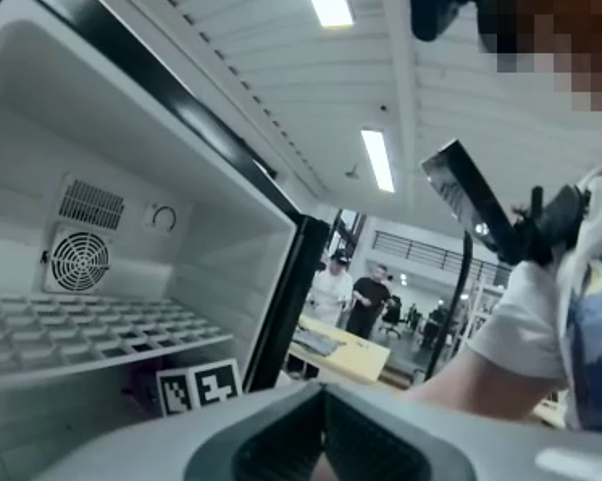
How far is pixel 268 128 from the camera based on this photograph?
296.7 cm

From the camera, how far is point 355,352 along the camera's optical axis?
4.553 ft

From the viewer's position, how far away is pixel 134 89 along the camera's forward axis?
10.6cm

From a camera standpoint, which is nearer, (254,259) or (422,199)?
(254,259)

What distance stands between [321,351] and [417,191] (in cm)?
281.4

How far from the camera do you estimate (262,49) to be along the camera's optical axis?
1841mm

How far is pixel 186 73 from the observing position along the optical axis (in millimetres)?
2074

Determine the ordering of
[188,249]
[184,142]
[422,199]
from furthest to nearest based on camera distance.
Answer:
[422,199]
[188,249]
[184,142]

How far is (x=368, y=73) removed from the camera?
5.648 feet

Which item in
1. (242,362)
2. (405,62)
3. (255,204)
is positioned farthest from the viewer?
(405,62)

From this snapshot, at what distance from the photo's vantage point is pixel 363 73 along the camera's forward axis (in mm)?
1739

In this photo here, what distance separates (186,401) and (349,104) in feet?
8.27

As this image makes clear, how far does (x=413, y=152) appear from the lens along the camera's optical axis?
2203mm

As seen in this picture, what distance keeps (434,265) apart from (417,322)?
1056 millimetres

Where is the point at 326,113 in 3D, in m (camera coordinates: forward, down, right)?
(2.450, -1.343, 0.259)

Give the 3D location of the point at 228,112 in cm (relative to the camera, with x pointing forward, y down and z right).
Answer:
(263.6, -148.1, -83.4)

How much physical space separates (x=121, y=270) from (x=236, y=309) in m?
0.18

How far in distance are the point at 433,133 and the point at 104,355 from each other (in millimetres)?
2584

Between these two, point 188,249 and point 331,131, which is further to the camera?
point 331,131

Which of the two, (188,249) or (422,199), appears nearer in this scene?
(188,249)

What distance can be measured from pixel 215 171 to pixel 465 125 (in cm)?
232.2

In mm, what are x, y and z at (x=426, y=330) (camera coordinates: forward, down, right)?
(3696, 1516, 2168)

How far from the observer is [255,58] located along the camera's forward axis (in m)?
1.98
